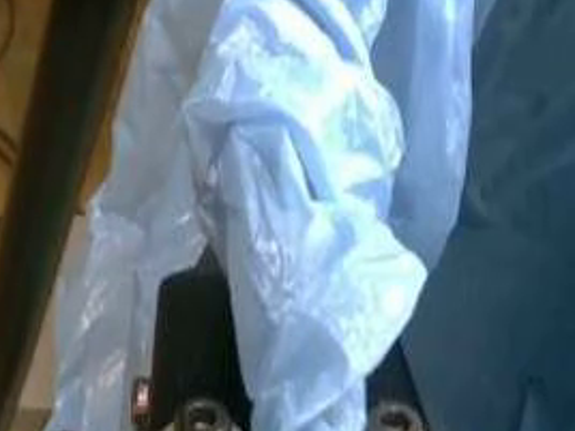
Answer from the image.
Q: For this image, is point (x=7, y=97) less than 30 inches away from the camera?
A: nope
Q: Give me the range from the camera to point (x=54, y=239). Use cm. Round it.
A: 45 centimeters
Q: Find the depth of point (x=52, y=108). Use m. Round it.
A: 0.40 meters
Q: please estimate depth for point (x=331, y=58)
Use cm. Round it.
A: 11 centimeters
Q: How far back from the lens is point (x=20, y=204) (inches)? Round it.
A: 17 inches
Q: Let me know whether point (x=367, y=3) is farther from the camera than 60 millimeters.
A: yep
